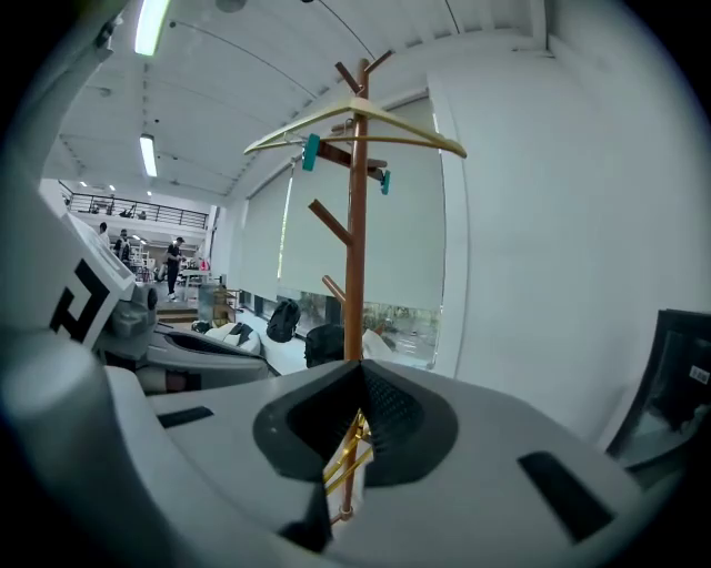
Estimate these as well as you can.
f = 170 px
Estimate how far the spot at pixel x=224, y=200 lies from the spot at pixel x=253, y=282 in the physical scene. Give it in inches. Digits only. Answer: 101.0
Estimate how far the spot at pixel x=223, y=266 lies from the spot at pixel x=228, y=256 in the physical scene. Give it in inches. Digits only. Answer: 13.7
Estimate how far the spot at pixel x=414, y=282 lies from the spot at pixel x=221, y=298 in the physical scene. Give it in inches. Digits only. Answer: 127.3
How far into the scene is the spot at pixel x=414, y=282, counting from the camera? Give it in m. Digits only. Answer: 0.930
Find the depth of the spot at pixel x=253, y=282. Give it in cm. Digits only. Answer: 229.0
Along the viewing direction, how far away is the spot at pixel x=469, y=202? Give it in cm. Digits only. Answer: 60.7
